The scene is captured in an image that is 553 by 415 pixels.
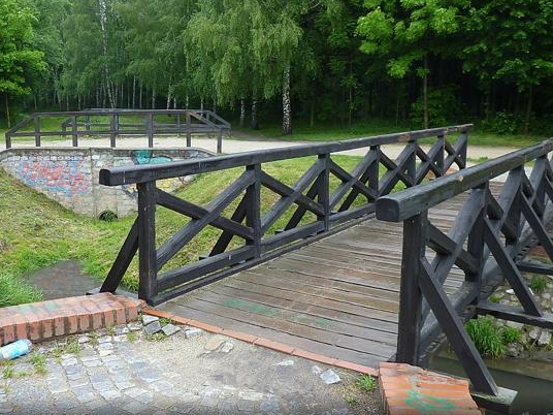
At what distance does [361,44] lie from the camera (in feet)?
68.1

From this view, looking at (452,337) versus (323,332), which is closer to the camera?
(452,337)

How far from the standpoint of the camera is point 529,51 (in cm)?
1801

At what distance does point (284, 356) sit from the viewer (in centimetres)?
323

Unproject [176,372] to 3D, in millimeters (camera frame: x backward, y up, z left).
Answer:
(-3020, -909, 552)

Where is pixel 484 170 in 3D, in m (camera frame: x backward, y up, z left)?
(-3.60, 0.23, -1.32)

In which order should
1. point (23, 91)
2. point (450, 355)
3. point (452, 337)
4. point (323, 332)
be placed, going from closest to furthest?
point (452, 337), point (323, 332), point (450, 355), point (23, 91)

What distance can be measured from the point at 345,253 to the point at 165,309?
2.19 meters

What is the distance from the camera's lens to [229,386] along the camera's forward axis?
9.43ft

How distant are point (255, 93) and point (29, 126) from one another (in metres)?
13.8

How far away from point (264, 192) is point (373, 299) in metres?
6.93

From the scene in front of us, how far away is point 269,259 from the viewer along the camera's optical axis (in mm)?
5224

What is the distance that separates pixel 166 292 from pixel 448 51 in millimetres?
18736

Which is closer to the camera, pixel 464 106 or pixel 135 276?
pixel 135 276

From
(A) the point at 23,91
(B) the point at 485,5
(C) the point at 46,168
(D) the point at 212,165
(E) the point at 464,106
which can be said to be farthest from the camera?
(A) the point at 23,91

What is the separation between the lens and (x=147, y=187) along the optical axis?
382 centimetres

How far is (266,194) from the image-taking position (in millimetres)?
10938

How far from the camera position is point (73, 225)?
13.5 metres

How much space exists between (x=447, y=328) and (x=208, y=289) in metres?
2.05

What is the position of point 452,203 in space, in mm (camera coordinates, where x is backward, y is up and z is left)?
(-8049, 55, -2493)

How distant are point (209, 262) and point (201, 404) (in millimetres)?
1952

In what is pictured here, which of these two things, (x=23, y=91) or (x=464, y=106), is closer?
(x=464, y=106)

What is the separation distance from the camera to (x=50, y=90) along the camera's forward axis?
37784 millimetres
